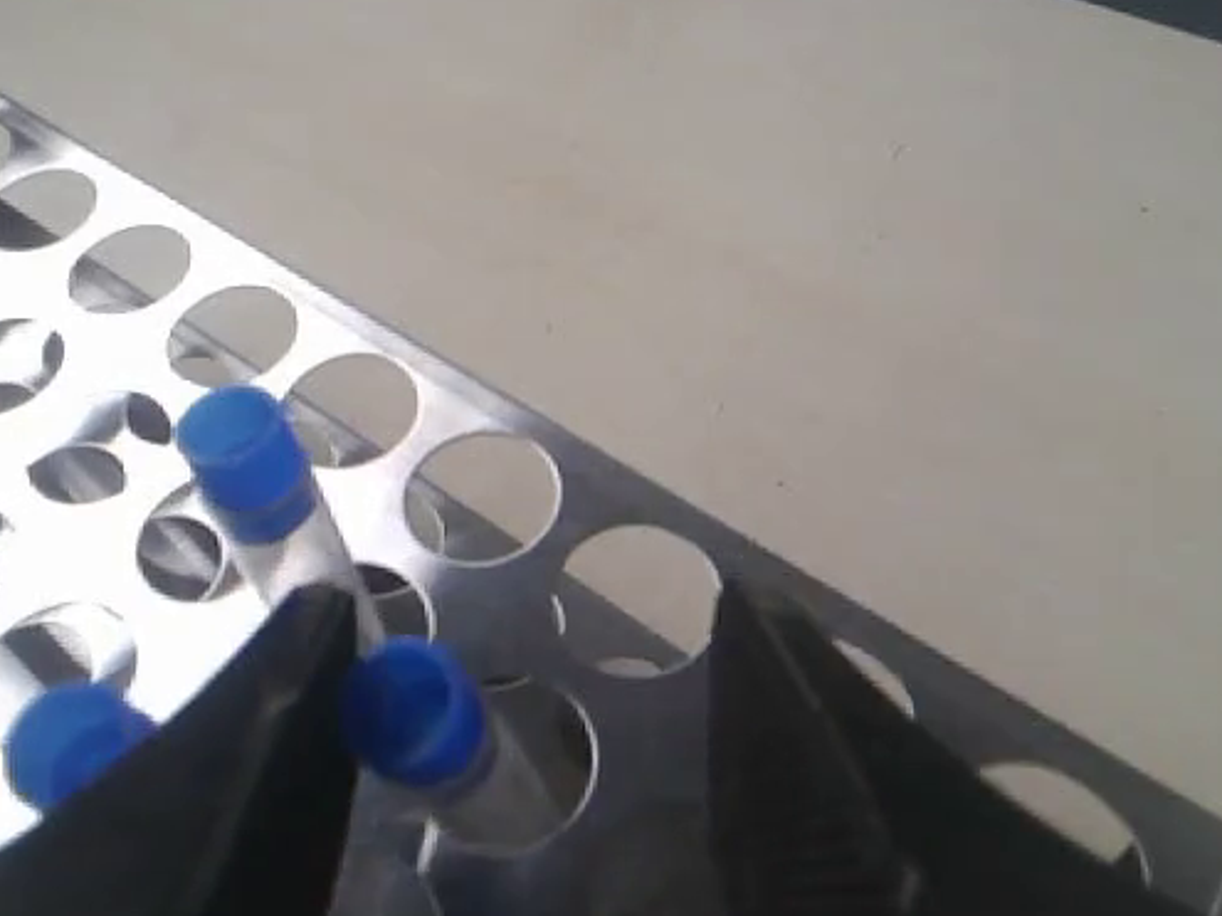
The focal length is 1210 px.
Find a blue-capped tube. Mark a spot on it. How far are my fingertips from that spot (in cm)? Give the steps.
Where the fingertips would meet: pixel (536, 669), depth ≈ 12.0 cm
Blue-capped tube: pixel (245, 458), depth ≈ 12.8 cm
Ahead = object depth - fingertip depth = 12.8 - 12.0 = 0.8 cm
Right of the fingertips ≈ -3.1 cm
Down from the fingertips ≈ -2.0 cm
Total distance = sqrt(ahead^2 + right^2 + down^2) = sqrt(0.8^2 + (-3.1)^2 + (-2.0)^2) = 3.8 cm
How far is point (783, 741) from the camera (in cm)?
9.3
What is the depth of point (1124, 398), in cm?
28.0
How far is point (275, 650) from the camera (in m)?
0.099
